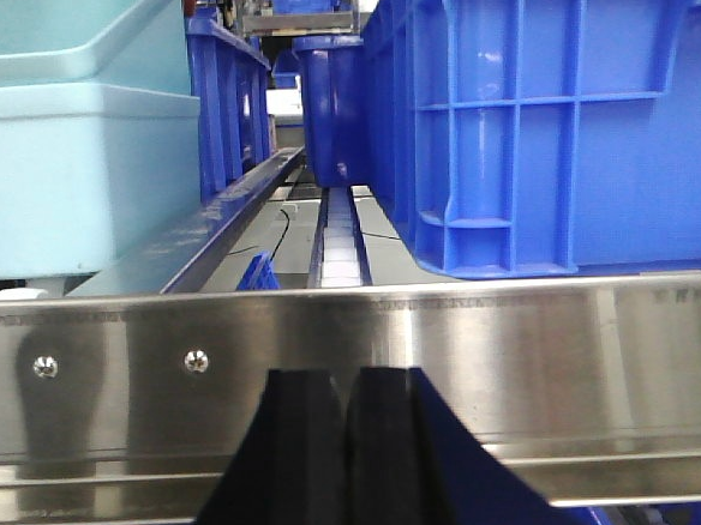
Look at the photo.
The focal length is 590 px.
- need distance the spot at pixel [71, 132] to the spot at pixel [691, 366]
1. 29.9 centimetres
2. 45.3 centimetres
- 1. 29.9 centimetres
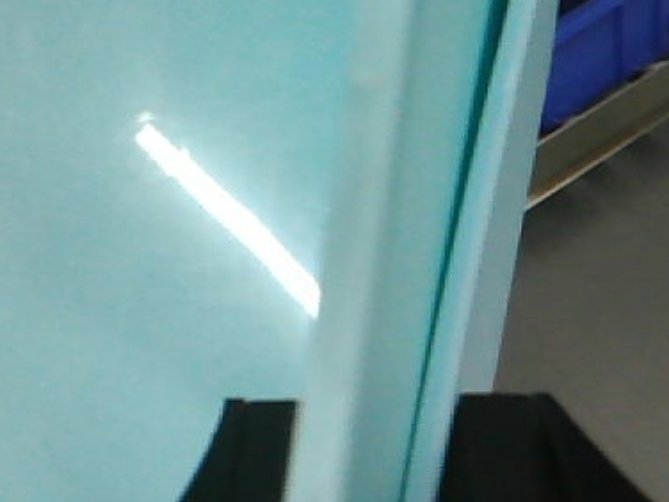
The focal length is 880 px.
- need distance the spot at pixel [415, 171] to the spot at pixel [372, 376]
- 2.2 centimetres
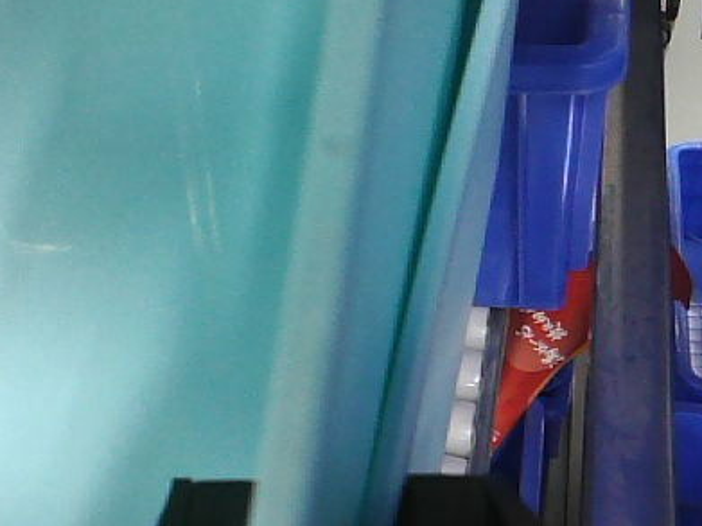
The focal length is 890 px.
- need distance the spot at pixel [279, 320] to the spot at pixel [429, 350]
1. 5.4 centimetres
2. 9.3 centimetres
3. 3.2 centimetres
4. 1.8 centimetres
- 2. 9.3 centimetres
